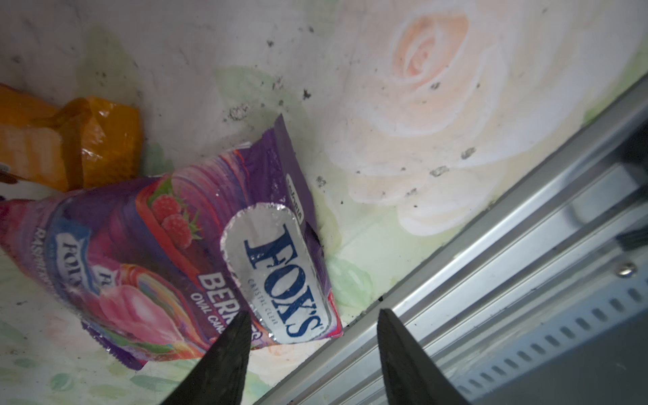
Input: Is the orange packet @ [88, 140] or pixel [408, 284] the nearer one?
[A] pixel [408, 284] [B] the orange packet @ [88, 140]
Output: B
Input: how far between pixel [389, 154] and the orange packet @ [88, 140]
[A] 0.074 m [B] 0.137 m [C] 0.253 m
Output: B
Input: Determine whether pixel [389, 154] is positioned at a distance of less than 0.067 m from the camera.
[A] Yes [B] No
Output: B
